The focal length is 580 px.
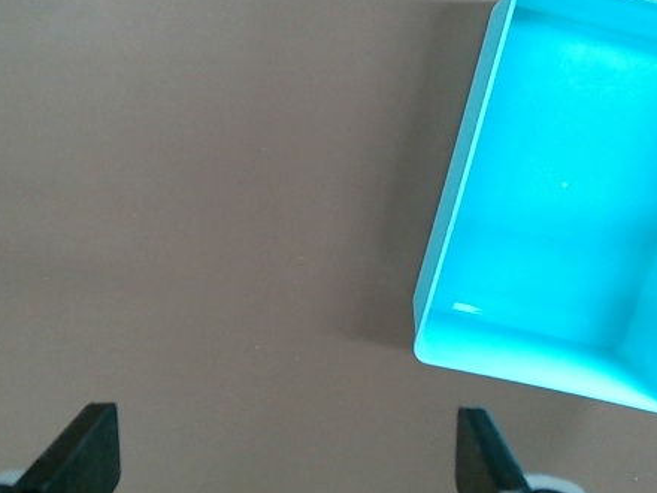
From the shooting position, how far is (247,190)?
1.832 ft

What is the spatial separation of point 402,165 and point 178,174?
0.707 ft

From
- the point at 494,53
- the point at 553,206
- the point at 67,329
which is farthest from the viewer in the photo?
the point at 67,329

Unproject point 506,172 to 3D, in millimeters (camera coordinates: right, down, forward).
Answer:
(170, -71, 546)

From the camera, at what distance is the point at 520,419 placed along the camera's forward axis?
621mm

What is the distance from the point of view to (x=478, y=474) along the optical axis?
0.419 ft

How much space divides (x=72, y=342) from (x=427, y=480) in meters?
0.408

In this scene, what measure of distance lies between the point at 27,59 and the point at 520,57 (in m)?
0.457

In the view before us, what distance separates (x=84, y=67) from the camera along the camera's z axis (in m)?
0.529

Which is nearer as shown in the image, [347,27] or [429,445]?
[347,27]

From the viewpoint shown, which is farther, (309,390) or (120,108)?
(309,390)

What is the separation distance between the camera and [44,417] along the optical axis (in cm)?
63.6

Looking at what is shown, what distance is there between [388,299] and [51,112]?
0.374 meters

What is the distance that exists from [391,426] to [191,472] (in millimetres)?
227

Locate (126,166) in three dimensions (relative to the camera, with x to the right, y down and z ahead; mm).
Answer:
(-195, -78, 554)

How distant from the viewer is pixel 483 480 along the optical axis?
0.405 feet

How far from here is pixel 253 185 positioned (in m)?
0.557

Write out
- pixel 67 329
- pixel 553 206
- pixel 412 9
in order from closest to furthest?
pixel 412 9 < pixel 553 206 < pixel 67 329

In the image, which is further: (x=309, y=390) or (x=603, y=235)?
(x=309, y=390)

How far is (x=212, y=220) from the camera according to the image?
0.568m

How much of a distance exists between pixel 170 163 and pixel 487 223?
0.311 metres

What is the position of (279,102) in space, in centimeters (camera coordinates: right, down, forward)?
(-4.5, -13.5, 53.4)

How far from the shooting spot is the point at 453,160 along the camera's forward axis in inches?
20.67
